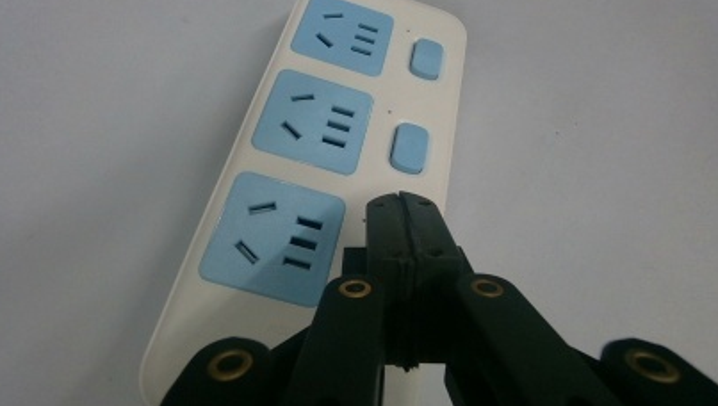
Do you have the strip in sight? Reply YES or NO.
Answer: YES.
